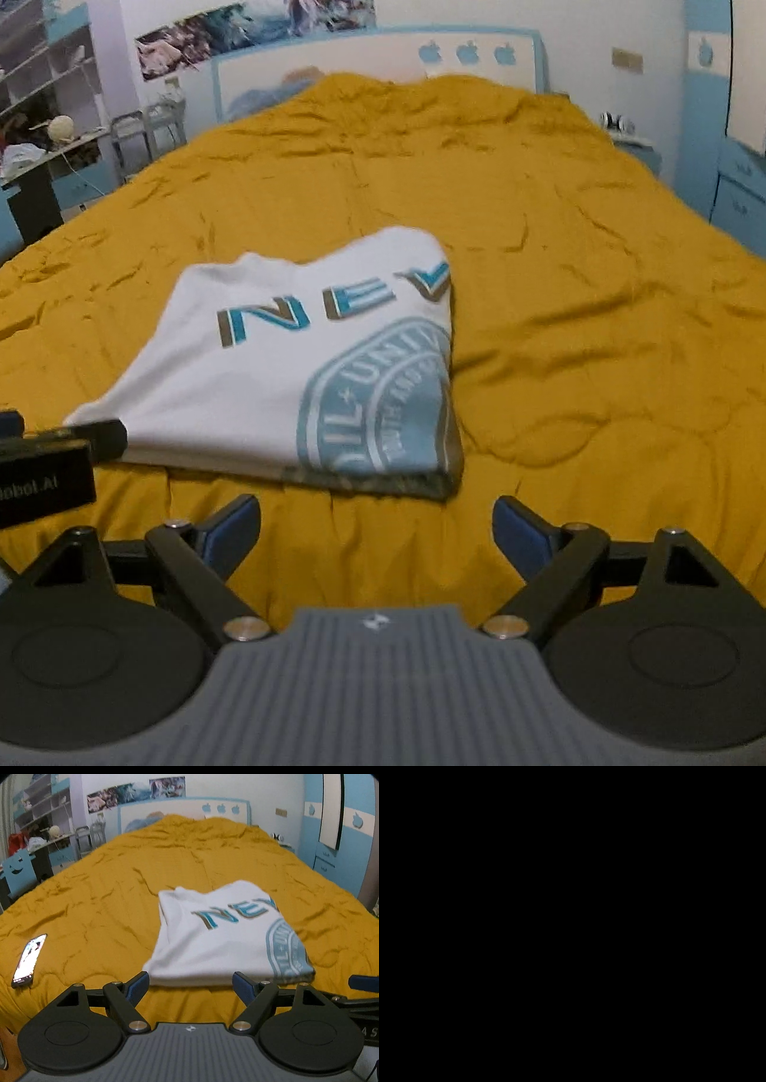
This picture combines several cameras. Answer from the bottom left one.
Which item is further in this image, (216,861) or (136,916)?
(216,861)

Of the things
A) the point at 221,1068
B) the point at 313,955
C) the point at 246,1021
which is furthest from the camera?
the point at 313,955

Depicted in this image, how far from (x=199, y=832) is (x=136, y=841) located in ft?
1.795

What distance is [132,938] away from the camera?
31.2 cm

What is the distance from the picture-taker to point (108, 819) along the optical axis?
1.723 m

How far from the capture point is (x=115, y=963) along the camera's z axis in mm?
261

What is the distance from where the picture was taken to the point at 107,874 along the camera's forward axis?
27.10 inches

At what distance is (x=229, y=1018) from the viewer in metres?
0.195

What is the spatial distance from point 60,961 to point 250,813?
2.271 metres

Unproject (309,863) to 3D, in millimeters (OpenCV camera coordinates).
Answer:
(1529, -872, 1745)

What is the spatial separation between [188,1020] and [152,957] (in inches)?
4.02

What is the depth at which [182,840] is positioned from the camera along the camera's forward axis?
4.284ft

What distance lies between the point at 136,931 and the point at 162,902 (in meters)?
0.084

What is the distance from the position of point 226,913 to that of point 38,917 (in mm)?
554

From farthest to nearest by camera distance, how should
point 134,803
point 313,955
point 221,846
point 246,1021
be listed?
point 134,803 → point 221,846 → point 313,955 → point 246,1021

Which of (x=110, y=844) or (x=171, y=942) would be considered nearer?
(x=171, y=942)

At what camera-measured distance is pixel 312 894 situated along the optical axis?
505 mm

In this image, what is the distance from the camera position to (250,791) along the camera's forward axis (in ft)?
4.996

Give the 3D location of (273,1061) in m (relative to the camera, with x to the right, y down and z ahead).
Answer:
(0.028, 0.043, 0.042)

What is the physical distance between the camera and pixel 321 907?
1.256 feet

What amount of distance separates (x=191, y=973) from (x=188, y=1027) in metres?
0.163

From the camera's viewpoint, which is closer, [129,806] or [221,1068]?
[221,1068]

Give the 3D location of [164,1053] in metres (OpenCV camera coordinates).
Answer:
(-0.008, 0.040, 0.048)
